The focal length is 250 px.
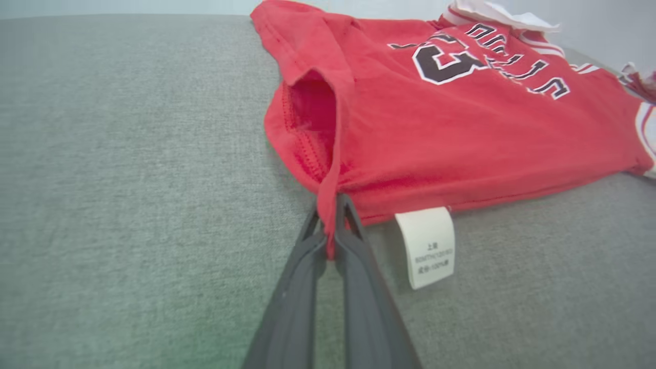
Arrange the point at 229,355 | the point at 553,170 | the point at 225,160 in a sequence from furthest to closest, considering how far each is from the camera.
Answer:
the point at 553,170
the point at 225,160
the point at 229,355

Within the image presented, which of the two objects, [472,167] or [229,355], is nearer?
[229,355]

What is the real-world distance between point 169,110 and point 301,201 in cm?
10.3

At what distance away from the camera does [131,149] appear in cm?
13.0

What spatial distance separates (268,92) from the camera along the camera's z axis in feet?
0.567

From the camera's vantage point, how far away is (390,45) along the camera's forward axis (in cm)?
25.2

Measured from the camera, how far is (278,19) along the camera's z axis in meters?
0.215

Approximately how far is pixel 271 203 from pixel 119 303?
0.072 m

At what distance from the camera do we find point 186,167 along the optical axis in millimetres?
128

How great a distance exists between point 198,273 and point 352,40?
20.8 cm

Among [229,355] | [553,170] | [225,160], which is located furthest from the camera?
[553,170]

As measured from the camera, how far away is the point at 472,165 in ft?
0.480

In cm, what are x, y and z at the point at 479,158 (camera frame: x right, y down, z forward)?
(9.3, -2.3, 15.2)

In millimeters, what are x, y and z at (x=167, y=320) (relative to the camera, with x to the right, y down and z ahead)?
(-61, 48, 92)

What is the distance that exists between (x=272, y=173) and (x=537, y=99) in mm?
231

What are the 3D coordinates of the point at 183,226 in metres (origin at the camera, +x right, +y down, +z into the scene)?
(-0.065, 0.014, 0.111)

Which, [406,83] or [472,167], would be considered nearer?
[472,167]

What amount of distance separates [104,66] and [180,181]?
5.39 inches

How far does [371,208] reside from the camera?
4.58 inches

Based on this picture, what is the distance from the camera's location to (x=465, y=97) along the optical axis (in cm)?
20.0

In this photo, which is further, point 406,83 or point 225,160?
point 406,83

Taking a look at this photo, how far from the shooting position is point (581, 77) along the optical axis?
23.5 centimetres

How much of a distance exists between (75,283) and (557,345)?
0.698 ft
